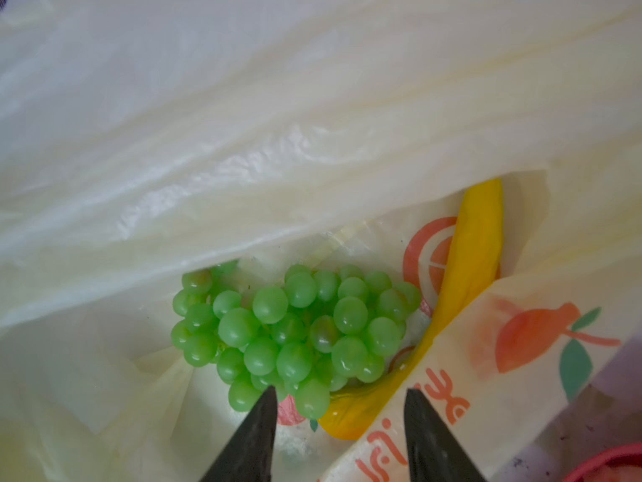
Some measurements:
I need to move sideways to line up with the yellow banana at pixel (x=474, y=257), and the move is 79 millimeters to the right.
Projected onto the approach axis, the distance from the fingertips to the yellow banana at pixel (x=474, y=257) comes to 81 millimeters.
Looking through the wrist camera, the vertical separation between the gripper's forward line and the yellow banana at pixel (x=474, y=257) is 7 millimeters up.
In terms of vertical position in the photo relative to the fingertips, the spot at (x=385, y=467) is further down.
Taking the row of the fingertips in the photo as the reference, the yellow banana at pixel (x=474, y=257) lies above it.
